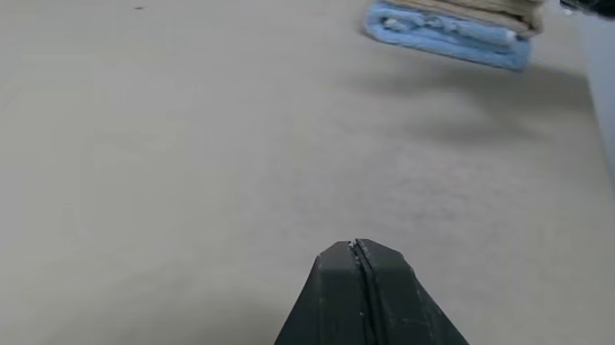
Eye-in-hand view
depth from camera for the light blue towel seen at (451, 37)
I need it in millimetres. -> 432 mm
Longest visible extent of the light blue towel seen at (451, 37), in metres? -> 0.16 m
